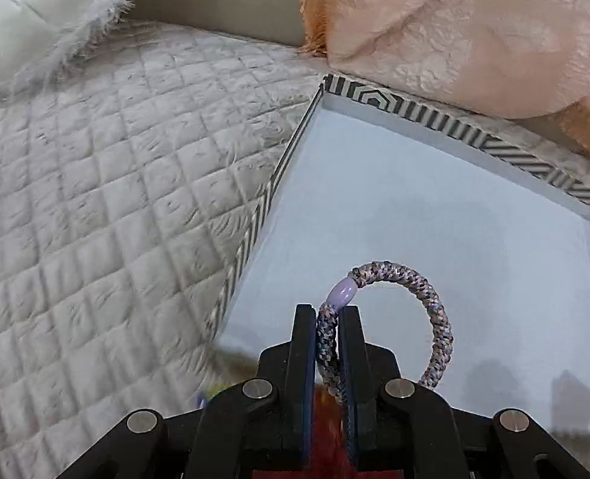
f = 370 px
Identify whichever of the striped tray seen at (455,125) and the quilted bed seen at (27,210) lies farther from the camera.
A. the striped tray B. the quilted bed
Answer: A
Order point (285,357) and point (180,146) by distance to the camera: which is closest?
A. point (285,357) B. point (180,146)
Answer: A
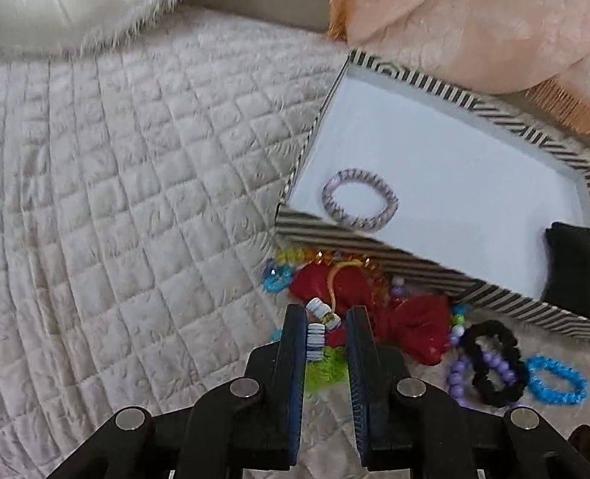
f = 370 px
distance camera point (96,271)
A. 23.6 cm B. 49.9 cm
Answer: A
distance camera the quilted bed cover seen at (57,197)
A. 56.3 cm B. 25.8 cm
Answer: B
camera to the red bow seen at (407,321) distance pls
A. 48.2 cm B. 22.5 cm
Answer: B
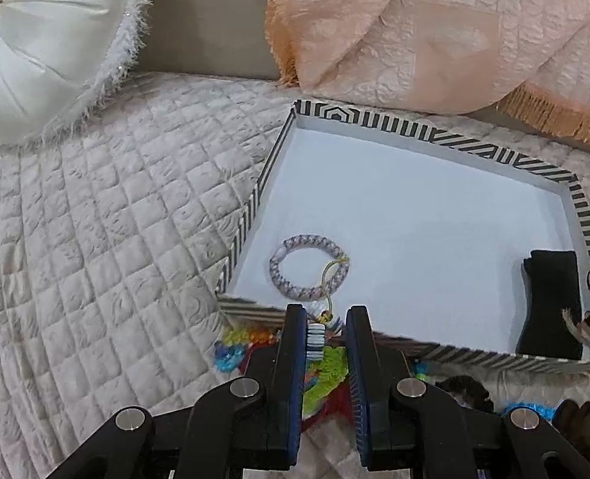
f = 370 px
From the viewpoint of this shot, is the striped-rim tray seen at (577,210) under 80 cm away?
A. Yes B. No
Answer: A
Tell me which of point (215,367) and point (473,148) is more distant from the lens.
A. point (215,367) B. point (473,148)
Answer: B
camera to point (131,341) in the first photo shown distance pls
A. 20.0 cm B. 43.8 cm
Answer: A
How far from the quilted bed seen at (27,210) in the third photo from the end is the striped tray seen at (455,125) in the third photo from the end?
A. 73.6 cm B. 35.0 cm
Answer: B
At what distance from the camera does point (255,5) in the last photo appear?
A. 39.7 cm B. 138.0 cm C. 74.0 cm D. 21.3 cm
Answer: A
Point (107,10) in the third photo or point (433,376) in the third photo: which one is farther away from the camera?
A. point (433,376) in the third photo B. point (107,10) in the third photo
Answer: B
